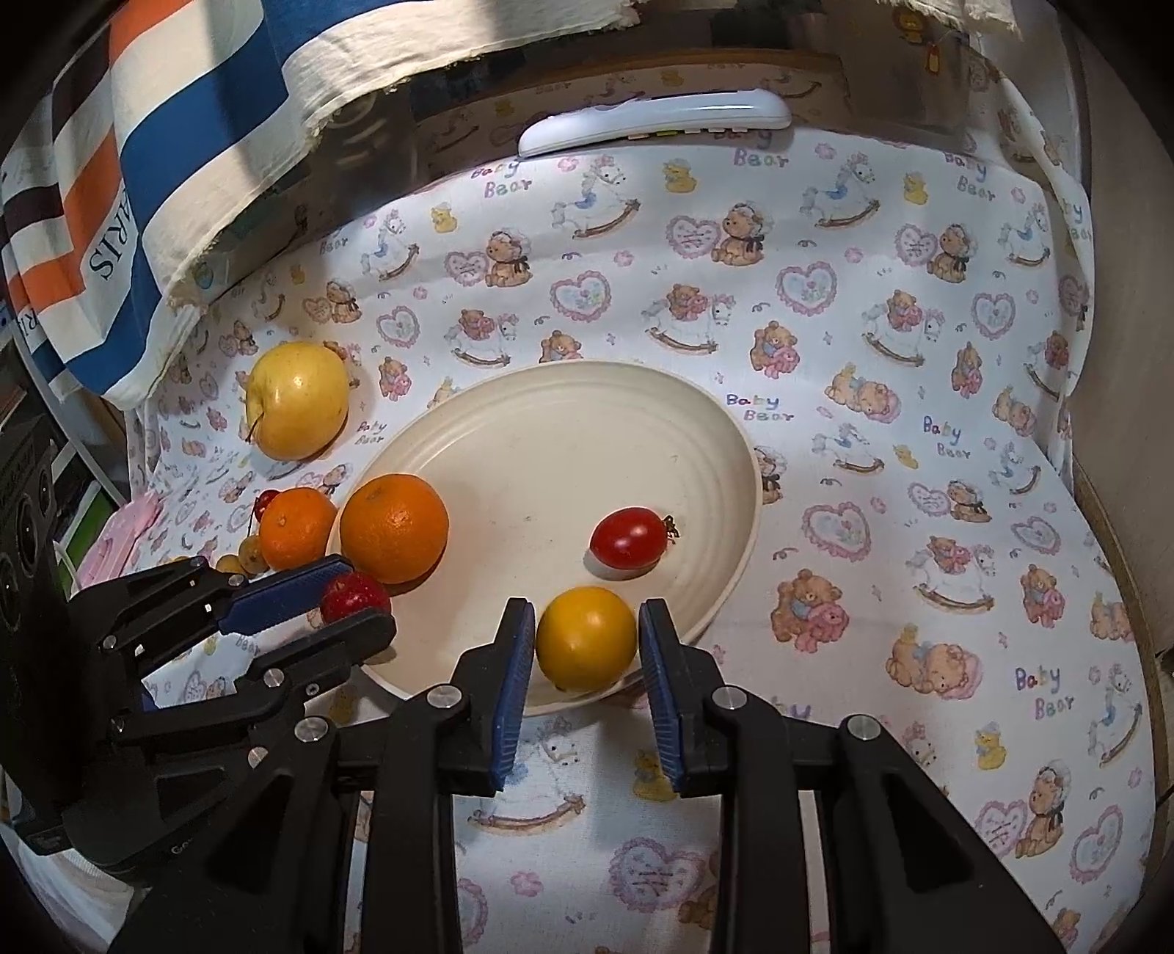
Query: I need the dark red round fruit at (356, 591) at the red cherry tomato at (629, 538). Do I move it left or right in the picture?
Result: Right.
Query: Is the width of the red cherry tomato at (629, 538) over 7 centimetres? Reply YES or NO.
Result: NO.
Query: With the bear-print cloth at (927, 577) as reference, answer right or left: where is the red cherry tomato at (629, 538) in the image?
Result: Left.
